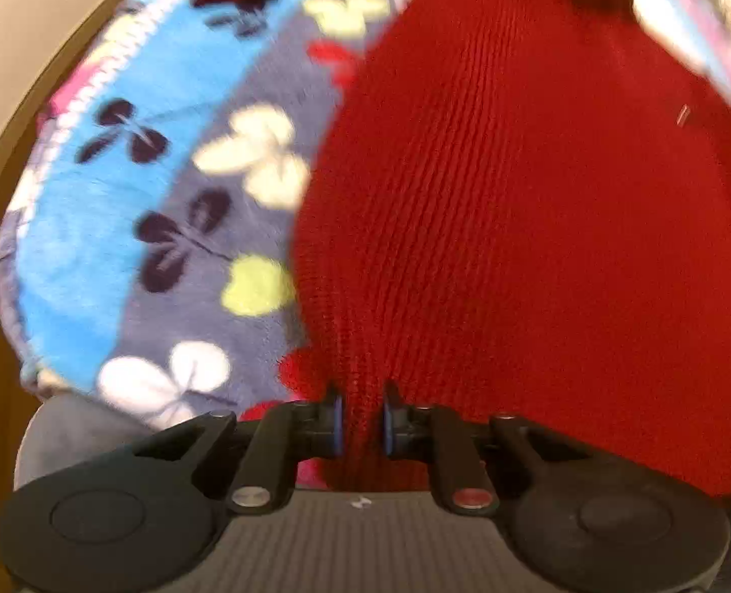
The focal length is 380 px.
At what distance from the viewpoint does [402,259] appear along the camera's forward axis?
175 mm

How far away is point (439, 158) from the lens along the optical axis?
0.188 meters

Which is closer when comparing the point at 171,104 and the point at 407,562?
the point at 407,562

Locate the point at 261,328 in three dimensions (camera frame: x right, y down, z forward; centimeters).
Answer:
(-5.2, 1.6, 18.3)

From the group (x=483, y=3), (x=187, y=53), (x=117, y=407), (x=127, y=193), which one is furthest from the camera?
(x=483, y=3)

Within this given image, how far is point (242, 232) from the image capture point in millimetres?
187

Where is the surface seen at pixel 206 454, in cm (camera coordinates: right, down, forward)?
(-3.5, 3.5, 7.3)

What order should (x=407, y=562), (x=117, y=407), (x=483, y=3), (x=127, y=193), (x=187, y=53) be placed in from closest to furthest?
1. (x=407, y=562)
2. (x=117, y=407)
3. (x=127, y=193)
4. (x=187, y=53)
5. (x=483, y=3)

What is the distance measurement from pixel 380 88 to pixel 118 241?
17.3 centimetres

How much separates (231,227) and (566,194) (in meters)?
0.209

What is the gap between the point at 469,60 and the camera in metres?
0.208

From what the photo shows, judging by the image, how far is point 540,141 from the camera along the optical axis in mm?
217

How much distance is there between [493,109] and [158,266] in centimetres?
21.4

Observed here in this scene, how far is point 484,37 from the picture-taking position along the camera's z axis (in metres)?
0.219

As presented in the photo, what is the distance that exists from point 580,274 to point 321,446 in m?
0.193

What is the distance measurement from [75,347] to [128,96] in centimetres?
16.8

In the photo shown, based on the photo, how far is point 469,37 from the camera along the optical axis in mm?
217

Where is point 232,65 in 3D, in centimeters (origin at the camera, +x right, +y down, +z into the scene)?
(-8.9, -15.5, 20.6)

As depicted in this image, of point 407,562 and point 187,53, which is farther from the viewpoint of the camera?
point 187,53

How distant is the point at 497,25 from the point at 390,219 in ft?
0.679

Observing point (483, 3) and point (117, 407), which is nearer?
point (117, 407)

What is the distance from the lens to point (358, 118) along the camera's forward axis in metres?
0.192

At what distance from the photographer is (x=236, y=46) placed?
211mm
